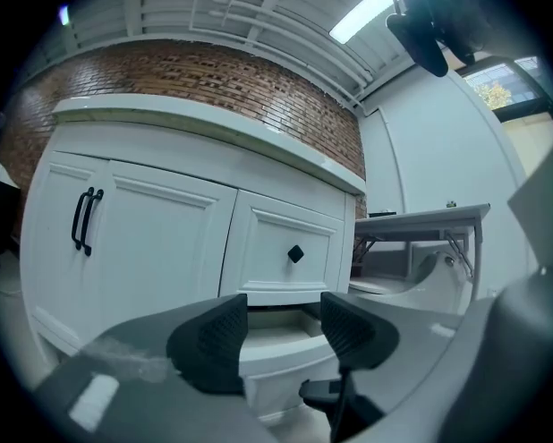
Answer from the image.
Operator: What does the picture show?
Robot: A wide-angle view shows a dark gripper near a white cabinet with doors and drawers, with a brick wall behind it and a table to the right.
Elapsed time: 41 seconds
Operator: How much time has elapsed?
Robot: 41 seconds have elapsed.
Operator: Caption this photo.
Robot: A gripper in front of a white cabinet with black hardware.
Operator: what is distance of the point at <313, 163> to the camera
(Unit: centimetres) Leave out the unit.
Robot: 28.7
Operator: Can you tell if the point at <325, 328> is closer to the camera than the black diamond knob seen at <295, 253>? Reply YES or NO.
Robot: YES
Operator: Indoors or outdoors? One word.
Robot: Indoors
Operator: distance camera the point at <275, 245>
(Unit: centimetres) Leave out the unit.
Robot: 26.9
